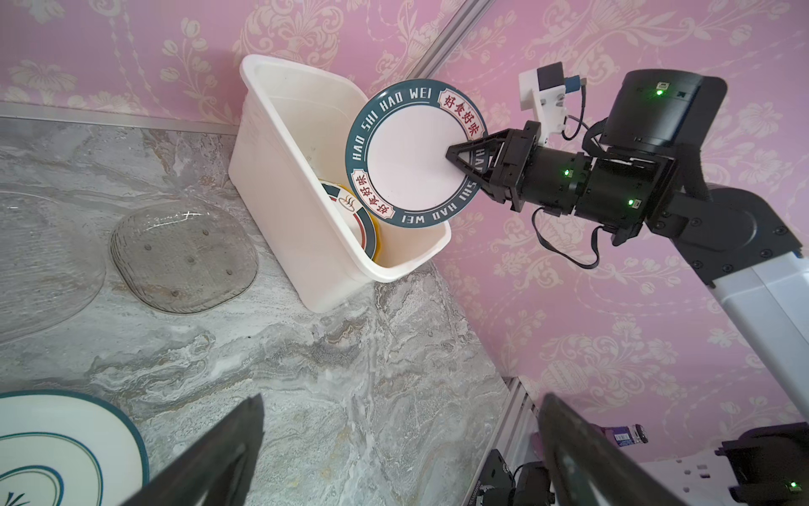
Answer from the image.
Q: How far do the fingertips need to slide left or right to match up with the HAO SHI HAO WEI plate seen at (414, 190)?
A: The sideways correction needed to align the end effector with the HAO SHI HAO WEI plate seen at (414, 190) is 1.7 centimetres to the right.
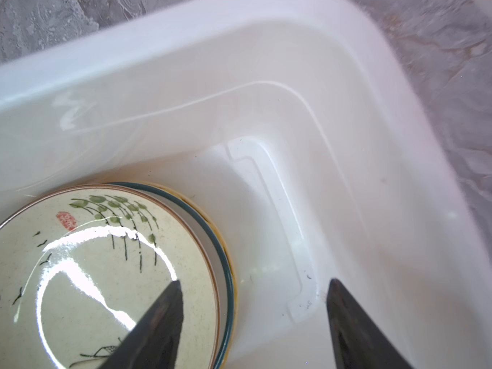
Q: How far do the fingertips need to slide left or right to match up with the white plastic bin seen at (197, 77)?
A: The sideways correction needed to align the end effector with the white plastic bin seen at (197, 77) is 2.4 centimetres to the left.
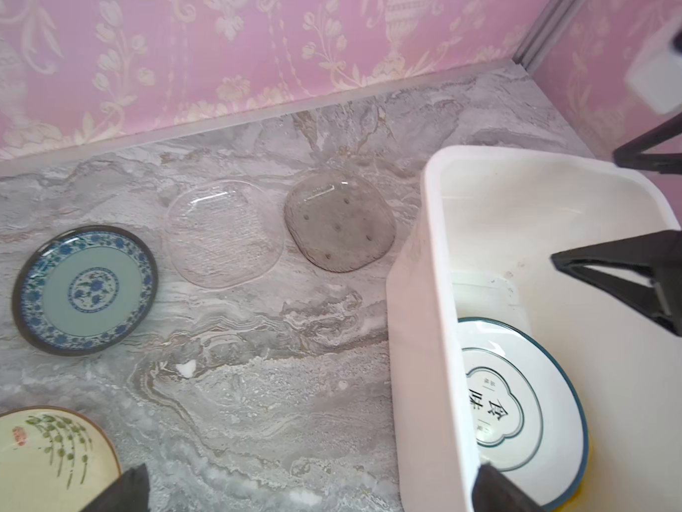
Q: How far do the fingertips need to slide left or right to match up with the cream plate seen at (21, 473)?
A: The sideways correction needed to align the end effector with the cream plate seen at (21, 473) is 27.5 centimetres to the left.
